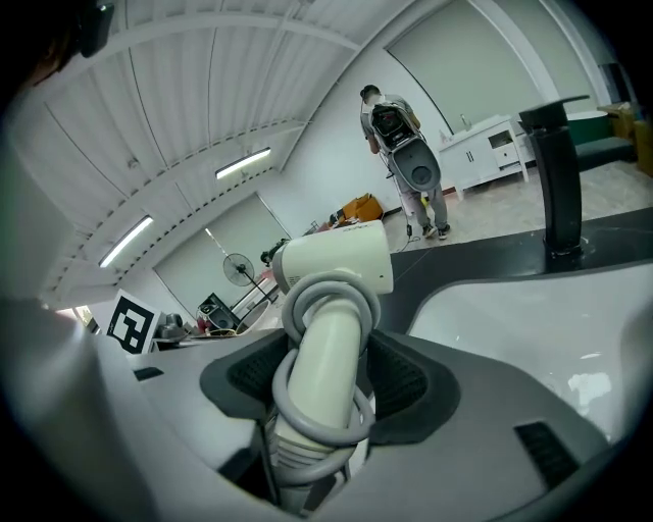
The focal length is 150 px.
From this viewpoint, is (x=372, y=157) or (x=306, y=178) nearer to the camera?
(x=372, y=157)

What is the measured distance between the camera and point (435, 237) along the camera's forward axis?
153.6 cm

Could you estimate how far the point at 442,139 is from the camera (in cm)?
162.3

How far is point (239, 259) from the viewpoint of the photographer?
3.349 metres

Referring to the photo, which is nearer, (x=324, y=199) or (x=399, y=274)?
(x=399, y=274)

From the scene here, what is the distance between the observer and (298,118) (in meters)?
2.738

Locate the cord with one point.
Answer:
[299, 305]

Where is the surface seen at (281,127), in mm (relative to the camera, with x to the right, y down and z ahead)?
(-952, -2590, 2563)

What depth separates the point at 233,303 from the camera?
3.766 metres

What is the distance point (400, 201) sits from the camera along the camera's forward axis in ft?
9.334

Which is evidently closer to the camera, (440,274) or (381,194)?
(440,274)

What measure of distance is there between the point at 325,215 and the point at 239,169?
2.699 metres

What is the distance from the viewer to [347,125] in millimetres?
2520

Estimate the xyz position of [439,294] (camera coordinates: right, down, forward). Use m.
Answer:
(0.184, 0.065, 0.220)

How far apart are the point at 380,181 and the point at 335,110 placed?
5.679ft

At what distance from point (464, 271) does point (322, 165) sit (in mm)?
4038

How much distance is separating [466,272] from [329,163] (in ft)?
12.730

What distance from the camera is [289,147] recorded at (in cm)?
357.1
